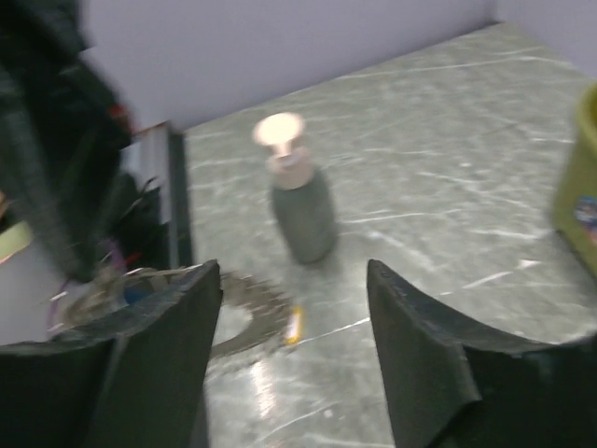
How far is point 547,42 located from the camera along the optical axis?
0.68 meters

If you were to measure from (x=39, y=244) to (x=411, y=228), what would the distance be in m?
0.44

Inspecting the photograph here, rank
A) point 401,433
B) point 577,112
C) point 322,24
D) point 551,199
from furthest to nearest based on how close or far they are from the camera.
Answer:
point 322,24
point 551,199
point 577,112
point 401,433

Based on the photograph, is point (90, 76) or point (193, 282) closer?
point (193, 282)

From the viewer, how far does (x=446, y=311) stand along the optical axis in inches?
3.58

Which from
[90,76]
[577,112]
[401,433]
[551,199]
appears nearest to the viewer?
[401,433]

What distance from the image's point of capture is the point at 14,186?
15.9 centimetres

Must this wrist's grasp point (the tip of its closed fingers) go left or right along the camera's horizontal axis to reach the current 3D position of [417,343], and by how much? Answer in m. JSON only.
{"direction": "right", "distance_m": 0.031}

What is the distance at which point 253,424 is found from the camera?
1.318 feet

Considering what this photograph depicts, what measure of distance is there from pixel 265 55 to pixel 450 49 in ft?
1.22

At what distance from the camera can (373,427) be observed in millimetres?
377

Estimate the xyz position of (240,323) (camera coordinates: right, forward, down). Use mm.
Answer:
(-85, 476, 132)

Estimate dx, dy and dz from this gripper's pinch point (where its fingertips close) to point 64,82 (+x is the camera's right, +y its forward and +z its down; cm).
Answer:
(-11.5, 3.2, -8.8)

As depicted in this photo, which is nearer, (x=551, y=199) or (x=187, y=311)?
(x=187, y=311)

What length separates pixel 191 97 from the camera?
73.8 cm

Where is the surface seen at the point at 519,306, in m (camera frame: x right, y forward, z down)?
(0.245, 0.418, 0.097)

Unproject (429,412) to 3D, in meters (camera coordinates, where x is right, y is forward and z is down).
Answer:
(0.025, 0.075, 0.039)

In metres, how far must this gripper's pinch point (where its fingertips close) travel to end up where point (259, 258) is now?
0.39

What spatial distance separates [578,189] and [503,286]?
133 millimetres

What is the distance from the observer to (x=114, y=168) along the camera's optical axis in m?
0.21

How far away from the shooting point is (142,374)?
8.0 cm

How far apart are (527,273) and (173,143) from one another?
2.131 feet

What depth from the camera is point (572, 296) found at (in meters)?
0.41

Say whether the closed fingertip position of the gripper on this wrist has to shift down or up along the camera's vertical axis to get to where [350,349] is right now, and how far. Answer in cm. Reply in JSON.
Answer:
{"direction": "down", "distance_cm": 13.1}

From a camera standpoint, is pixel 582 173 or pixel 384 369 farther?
pixel 582 173

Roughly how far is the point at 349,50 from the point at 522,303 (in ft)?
1.92

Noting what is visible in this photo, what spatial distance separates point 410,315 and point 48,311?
24.62 inches
